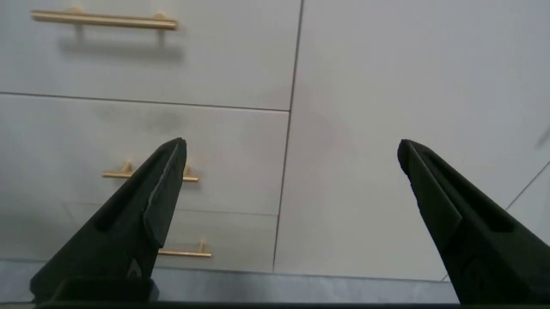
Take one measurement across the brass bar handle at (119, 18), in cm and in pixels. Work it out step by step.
Physical span ≈ 14.1 cm
Opposite edges: (31, 14), (177, 22)
Apparent span = sqrt((177 - 31)^2 + (22 - 14)^2) = 146 px
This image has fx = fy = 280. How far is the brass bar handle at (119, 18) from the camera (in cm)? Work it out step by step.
Depth = focal length * physical span / apparent span = 280 * 14.1 / 146 = 27.0 cm
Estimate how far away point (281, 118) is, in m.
0.374
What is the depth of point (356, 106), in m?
0.363
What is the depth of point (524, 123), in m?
0.385
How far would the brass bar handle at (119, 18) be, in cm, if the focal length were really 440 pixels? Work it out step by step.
Depth = focal length * physical span / apparent span = 440 * 14.1 / 146 = 42.5 cm
